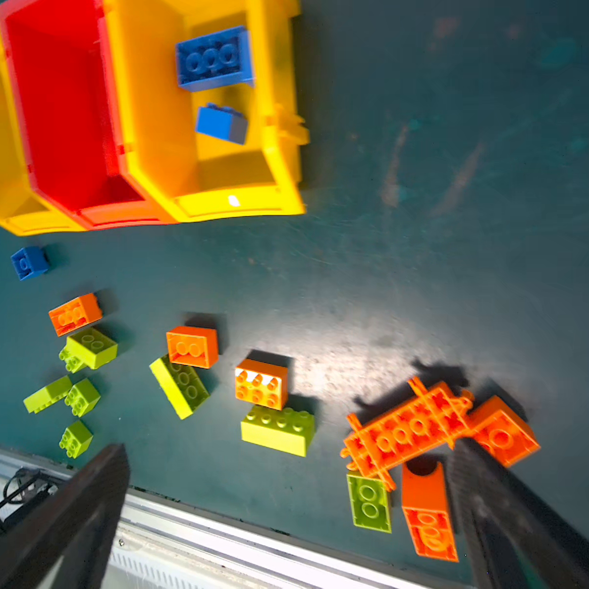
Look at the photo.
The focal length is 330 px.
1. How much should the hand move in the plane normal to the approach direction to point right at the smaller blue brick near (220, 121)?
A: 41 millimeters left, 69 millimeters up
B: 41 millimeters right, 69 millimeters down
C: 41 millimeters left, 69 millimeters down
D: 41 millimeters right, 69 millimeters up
A
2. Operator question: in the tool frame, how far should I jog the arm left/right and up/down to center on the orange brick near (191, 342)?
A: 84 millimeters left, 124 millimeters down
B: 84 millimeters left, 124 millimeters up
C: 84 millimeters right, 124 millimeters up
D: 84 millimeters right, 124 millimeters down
A
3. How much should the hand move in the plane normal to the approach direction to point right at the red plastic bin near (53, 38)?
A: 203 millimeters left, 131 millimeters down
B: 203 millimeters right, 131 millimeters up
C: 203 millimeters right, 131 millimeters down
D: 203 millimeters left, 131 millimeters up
D
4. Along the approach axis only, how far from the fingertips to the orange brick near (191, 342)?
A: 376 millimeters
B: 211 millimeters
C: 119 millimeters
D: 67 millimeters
B
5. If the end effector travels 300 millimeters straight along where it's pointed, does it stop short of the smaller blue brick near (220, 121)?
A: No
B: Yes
A
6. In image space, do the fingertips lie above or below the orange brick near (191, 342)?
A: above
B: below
B
